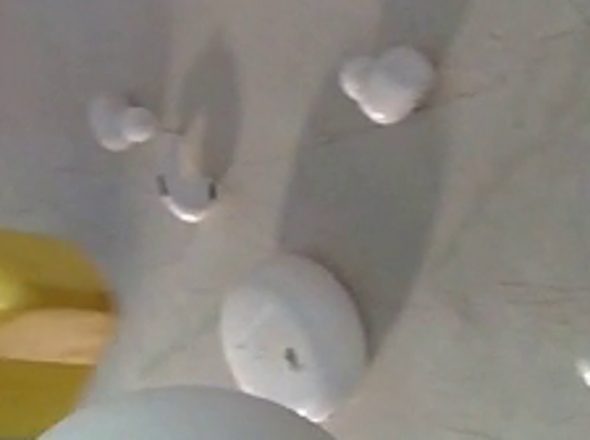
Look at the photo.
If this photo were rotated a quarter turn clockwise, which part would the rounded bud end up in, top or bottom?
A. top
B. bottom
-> B.
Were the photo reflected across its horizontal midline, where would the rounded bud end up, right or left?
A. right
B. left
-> A.
